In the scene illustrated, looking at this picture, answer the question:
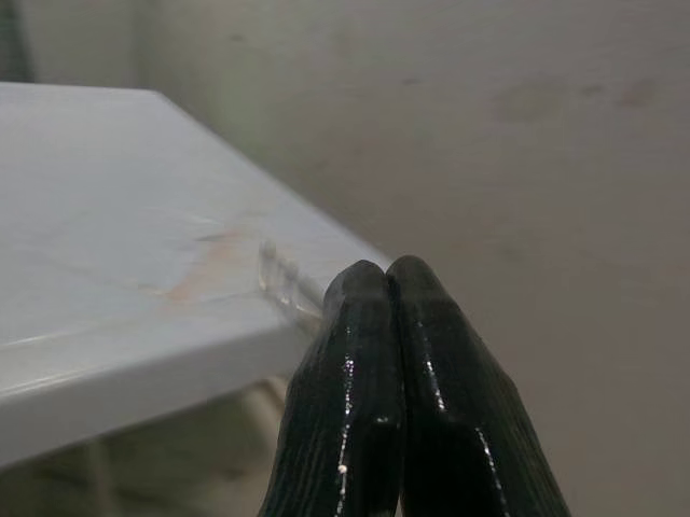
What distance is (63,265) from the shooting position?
0.272 meters

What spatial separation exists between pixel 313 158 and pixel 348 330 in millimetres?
828

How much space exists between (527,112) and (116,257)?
43.6 cm

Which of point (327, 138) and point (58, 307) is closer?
point (58, 307)

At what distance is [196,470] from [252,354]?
0.799m

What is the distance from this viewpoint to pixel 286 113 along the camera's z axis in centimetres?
90.5

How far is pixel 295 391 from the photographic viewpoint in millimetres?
63

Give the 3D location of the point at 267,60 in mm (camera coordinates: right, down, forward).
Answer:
(-162, -406, 925)

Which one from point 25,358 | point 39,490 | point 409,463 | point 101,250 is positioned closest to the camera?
point 409,463

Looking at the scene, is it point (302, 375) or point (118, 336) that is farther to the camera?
point (118, 336)

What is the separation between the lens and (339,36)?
2.597 feet

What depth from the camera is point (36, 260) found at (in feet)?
0.901

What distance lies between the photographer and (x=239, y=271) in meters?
0.287

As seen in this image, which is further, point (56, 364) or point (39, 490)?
point (39, 490)

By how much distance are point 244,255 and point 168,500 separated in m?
0.763

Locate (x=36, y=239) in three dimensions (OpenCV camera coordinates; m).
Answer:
(-0.211, -0.010, 0.299)

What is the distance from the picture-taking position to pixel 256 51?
0.951m

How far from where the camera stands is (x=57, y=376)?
0.670ft

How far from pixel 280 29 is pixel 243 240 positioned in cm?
70.5

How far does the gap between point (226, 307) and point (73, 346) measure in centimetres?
7.8

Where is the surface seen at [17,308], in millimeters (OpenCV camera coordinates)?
(-172, 29, 231)

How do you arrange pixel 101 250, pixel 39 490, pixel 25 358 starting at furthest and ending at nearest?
pixel 39 490 > pixel 101 250 > pixel 25 358

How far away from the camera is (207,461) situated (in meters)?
0.933
